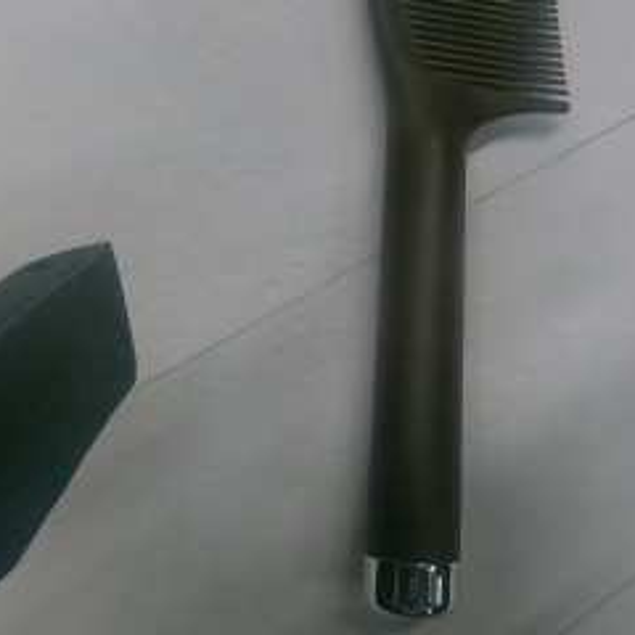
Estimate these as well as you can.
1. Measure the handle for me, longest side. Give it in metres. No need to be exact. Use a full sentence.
In real life, the handle is about 0.10 m long.
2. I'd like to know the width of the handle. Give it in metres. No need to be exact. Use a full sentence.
The true width of the handle is 0.02 m.
